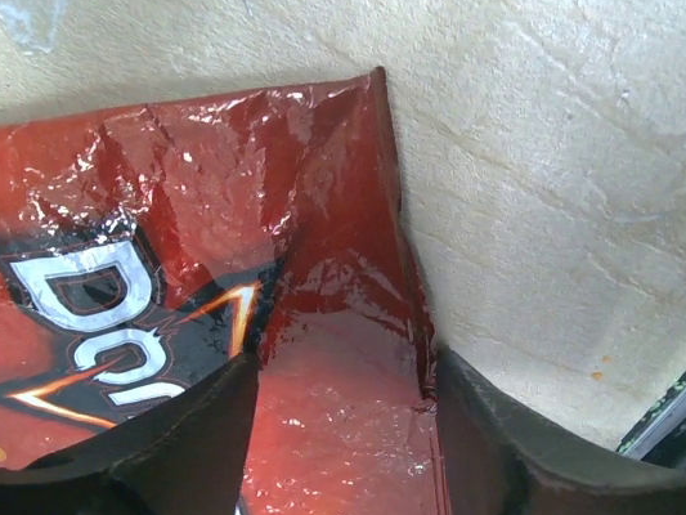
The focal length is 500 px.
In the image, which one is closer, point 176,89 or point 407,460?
point 176,89

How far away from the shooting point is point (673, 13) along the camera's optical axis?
0.09m

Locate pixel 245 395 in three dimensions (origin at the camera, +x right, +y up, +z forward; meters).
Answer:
(-0.025, -0.036, 0.129)

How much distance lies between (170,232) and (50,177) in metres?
0.03

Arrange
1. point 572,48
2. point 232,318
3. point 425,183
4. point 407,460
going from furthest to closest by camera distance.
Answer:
point 407,460 > point 232,318 > point 425,183 > point 572,48

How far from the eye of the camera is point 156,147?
0.11 m

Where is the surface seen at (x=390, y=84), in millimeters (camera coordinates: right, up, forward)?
(10, 36, 104)

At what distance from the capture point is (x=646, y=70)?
0.10 meters

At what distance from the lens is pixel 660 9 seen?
0.294ft

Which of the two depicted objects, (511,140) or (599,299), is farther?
(599,299)

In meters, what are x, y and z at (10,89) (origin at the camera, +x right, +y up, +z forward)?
(-0.074, 0.037, 0.116)

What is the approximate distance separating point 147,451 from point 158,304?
61 mm

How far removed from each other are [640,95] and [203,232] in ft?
0.33

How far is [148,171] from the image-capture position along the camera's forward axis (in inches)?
4.48

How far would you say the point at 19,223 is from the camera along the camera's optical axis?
0.387 ft

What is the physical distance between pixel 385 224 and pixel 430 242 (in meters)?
0.01

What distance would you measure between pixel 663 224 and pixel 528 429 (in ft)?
0.21

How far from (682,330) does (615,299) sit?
0.077 feet

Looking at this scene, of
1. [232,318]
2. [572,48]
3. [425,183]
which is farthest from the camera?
[232,318]

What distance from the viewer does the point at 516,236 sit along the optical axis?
0.396 ft

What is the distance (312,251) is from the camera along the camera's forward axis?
4.87 inches

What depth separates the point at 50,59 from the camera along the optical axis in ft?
0.36

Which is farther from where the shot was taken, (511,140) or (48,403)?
(48,403)
